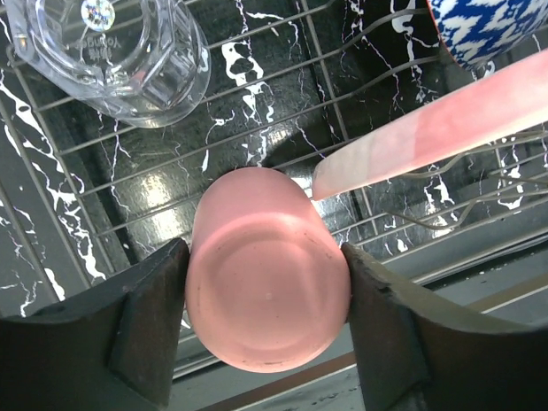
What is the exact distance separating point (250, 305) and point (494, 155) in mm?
264

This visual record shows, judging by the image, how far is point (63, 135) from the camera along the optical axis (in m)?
0.248

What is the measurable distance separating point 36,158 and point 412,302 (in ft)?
0.886

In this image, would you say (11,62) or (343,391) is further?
(343,391)

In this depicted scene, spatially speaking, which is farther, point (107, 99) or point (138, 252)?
point (138, 252)

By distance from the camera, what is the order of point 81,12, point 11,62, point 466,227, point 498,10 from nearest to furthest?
point 81,12, point 498,10, point 11,62, point 466,227

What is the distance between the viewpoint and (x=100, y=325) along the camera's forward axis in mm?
67

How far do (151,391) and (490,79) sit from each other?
4.91 inches

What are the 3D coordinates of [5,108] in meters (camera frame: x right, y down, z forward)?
(-0.190, -0.069, 0.241)

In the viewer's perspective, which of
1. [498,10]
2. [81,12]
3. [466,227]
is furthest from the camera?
[466,227]

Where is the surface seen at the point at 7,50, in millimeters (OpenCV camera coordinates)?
(-184, -107, 235)

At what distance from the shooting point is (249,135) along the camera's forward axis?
262mm

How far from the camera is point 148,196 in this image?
0.261 meters

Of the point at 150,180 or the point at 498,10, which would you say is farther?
the point at 150,180

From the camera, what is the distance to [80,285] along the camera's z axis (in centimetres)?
26.6

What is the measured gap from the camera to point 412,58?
265 millimetres

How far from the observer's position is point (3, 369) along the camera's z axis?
0.046 metres

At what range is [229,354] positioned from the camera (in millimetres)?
121

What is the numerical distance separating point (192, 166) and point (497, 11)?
205 millimetres

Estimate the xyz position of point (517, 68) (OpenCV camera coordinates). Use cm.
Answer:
(6.1, -3.4, 8.6)

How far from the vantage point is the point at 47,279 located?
0.263 meters

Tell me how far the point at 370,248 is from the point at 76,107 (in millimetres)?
250
